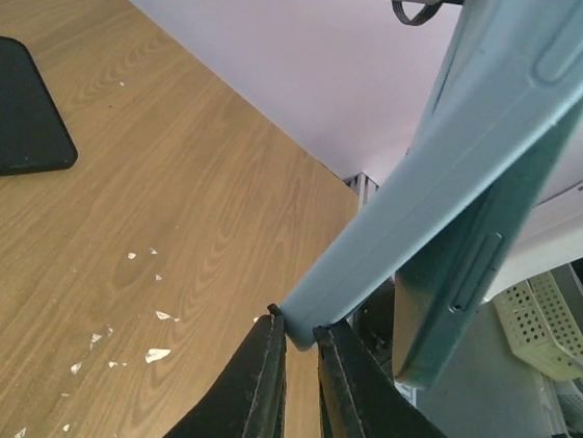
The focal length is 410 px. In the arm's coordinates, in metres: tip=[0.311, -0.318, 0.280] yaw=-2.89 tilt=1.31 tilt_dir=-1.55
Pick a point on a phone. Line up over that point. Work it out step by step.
Phone: pixel (16, 128)
Going straight down, the gripper lands at: (301, 338)
Gap right in the image ≈ -0.113 m
Gap up in the image ≈ 0.247 m
Image right, in the arm's axes = (cos(yaw), sin(yaw)) = (cos(-2.89), sin(-2.89)) = (-0.969, -0.249)
Image up, in the arm's axes = (-sin(yaw), cos(yaw)) = (0.249, -0.969)
Move = gap right × image right + gap up × image up = -0.113 × (-0.969, -0.249) + 0.247 × (0.249, -0.969) = (0.171, -0.211) m
Goal = tip + move = (0.311, -0.318) + (0.171, -0.211) = (0.482, -0.529) m
Distance to move = √(0.171² + (-0.211)²) = 0.272 m
Lined up to begin with (within 0.02 m)? 0.272 ≥ 0.02, so no
